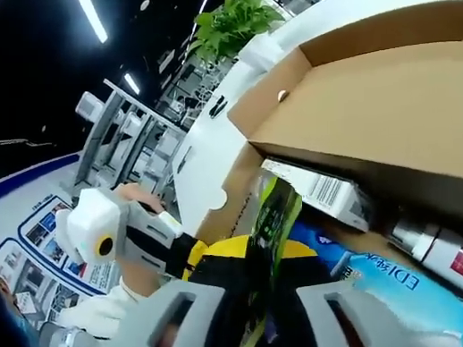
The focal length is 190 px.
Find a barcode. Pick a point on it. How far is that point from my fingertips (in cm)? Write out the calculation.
Where the fingertips would meet: at (268, 228), depth ≈ 12.8 cm
Barcode: at (325, 188), depth ≈ 12.5 cm
Forward = object depth - fingertip depth = 12.5 - 12.8 = -0.3 cm
Right of the fingertips ≈ 4.0 cm
Down from the fingertips ≈ -2.9 cm
Straight-line distance = √(forward² + right² + down²) = √((-0.3)² + 4.0² + (-2.9)²) = 4.9 cm
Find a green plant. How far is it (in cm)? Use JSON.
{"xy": [226, 28], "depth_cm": 52.7}
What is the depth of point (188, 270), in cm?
16.7
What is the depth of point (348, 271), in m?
0.089
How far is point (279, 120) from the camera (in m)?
0.194
